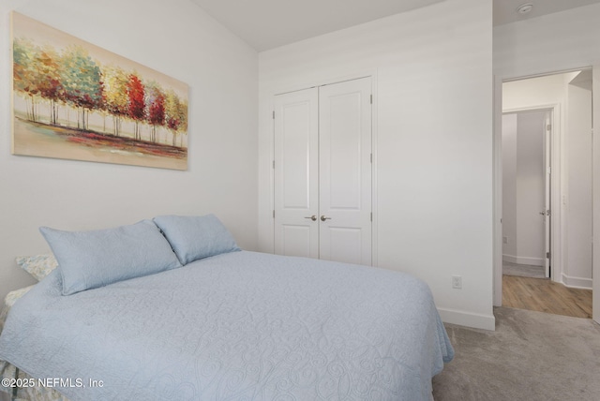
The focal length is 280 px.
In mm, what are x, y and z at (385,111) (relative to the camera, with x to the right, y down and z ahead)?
(864, -902, 2795)

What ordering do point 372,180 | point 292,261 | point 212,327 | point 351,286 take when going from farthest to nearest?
point 372,180
point 292,261
point 351,286
point 212,327

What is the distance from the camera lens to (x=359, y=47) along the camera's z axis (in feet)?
9.57

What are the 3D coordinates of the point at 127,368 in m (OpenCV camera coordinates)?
(-0.54, 0.53, 0.88)

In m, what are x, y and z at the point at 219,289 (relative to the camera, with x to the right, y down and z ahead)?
(-0.41, 0.45, 1.41)

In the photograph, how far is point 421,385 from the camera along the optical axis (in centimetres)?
92

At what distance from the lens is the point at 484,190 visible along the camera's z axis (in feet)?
7.93

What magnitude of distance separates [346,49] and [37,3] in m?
2.49

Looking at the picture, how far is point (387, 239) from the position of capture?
110 inches

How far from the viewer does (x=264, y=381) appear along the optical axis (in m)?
0.72

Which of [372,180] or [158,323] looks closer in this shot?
[158,323]

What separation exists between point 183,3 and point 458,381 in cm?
359

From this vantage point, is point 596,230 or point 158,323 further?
point 596,230

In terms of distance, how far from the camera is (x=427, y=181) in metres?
2.63

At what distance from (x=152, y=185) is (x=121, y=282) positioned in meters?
0.94

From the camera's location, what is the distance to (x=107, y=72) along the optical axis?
1893mm

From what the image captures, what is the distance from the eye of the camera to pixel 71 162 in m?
1.73

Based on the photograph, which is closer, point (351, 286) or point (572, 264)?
point (351, 286)

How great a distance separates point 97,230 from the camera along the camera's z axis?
1.58 m

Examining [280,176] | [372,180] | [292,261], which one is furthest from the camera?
[280,176]

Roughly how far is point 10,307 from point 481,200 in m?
3.21

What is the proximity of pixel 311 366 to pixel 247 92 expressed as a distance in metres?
3.13

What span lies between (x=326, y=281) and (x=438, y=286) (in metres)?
1.59
